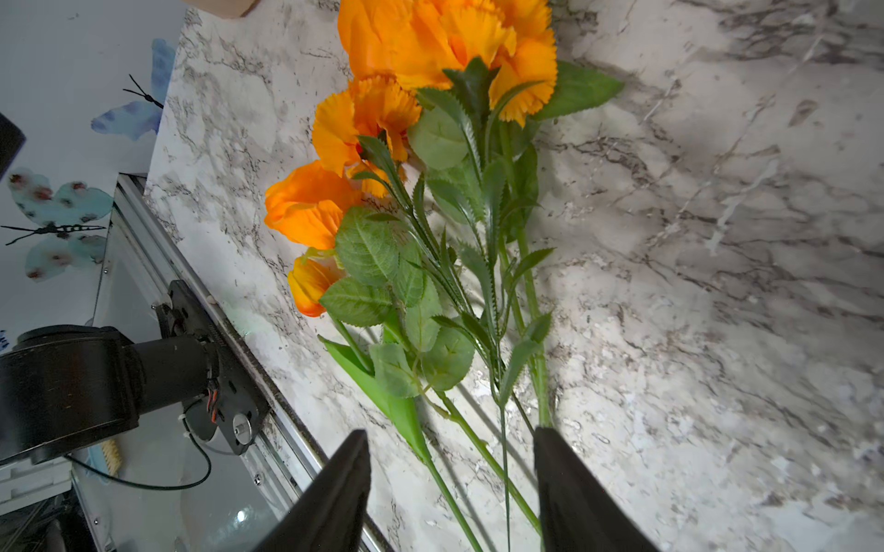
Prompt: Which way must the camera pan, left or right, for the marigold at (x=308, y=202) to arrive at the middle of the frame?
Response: left

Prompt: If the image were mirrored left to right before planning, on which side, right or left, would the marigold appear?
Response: right

